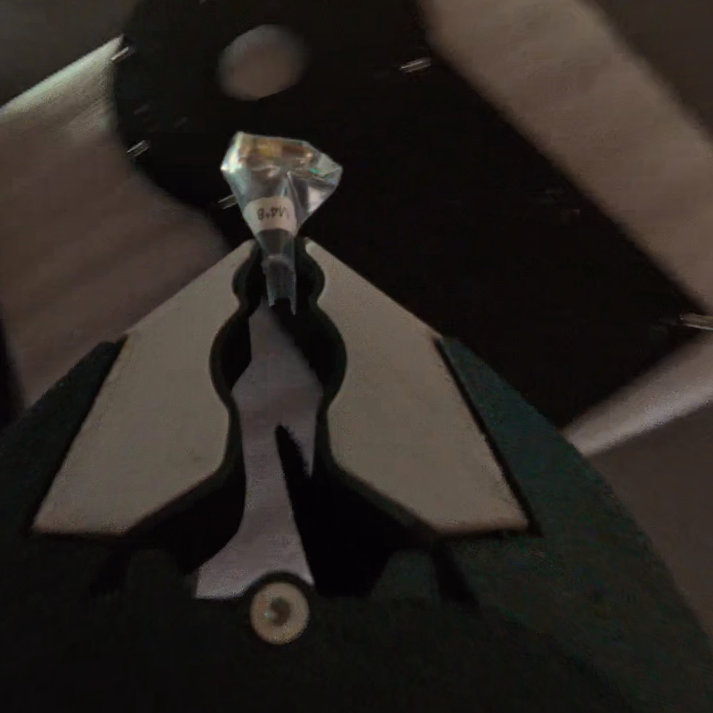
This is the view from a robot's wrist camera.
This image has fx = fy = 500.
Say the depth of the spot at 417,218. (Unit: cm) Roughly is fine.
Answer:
21
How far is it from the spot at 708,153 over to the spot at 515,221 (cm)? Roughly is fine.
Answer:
8
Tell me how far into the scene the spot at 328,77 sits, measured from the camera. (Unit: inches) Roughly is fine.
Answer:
8
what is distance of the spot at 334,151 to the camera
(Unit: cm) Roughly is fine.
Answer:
21
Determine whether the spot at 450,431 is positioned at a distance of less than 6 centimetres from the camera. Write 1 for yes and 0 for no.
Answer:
0
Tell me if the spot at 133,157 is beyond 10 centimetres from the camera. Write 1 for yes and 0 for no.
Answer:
1
